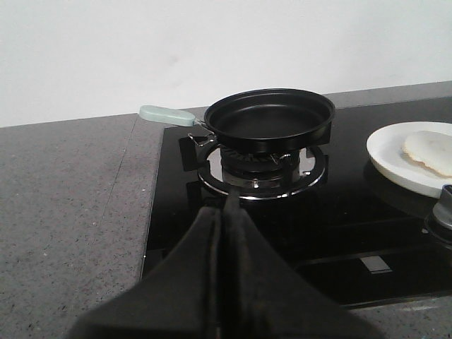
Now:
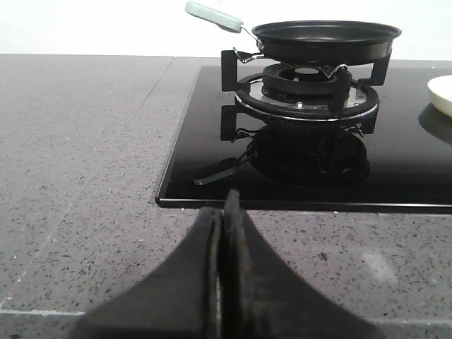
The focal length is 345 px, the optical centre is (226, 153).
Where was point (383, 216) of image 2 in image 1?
hidden
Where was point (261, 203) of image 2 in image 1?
hidden
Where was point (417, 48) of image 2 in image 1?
[361, 80]
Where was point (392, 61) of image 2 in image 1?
[340, 96]
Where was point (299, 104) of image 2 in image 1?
[255, 181]
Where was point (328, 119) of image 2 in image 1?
[281, 196]
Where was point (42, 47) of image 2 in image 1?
[4, 120]
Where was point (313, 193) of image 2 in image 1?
hidden
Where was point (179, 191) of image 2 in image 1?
hidden
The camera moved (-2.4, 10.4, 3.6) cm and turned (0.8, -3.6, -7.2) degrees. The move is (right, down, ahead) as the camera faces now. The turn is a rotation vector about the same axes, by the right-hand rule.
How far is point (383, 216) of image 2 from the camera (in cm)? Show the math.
In image 1: hidden, so can't triangulate
Depth ≈ 23.9 cm
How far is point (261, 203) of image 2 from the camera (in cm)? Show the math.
In image 1: hidden, so can't triangulate
Depth ≈ 24.7 cm
